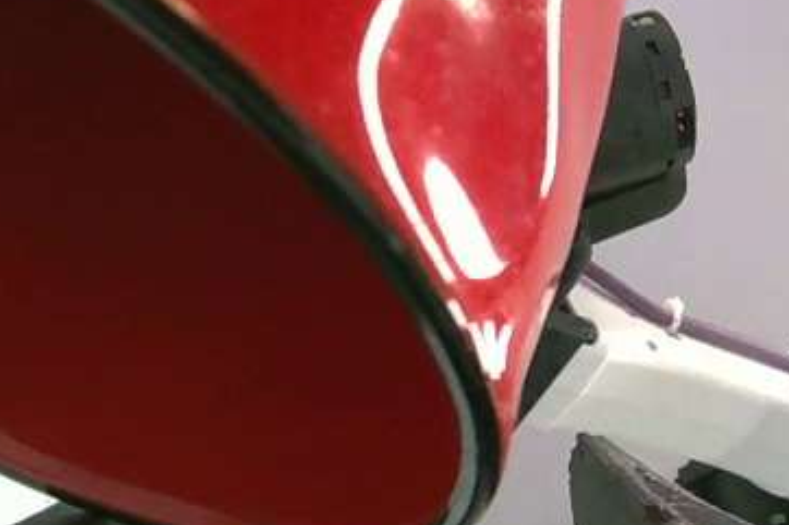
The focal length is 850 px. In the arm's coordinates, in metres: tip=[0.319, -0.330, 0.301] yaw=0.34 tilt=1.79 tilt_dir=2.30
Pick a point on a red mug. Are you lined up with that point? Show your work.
Red mug: at (92, 266)
Where the gripper would land if it went straight down: left of the picture
Error right in the picture ≈ -0.056 m, ignoring height (the point only appears right of the landing spot because of the viewpoint)
Error up in the picture ≈ -0.017 m
Picture right, in the arm's axes = (cos(yaw), sin(yaw)) = (cos(0.34), sin(0.34)) = (0.943, 0.333)
Picture up, in the arm's axes = (-sin(yaw), cos(yaw)) = (-0.333, 0.943)
Move = error right * picture right + error up * picture up = -0.056 * (0.943, 0.333) + (-0.017) * (-0.333, 0.943) = (-0.047, -0.035) m
Target = tip + move = (0.319, -0.330) + (-0.047, -0.035) = (0.272, -0.365) m
Length of the move = sqrt((-0.047)^2 + (-0.035)^2) = 0.059 m
Lined up (within 0.02 m)? 0.059 >= 0.02, so no
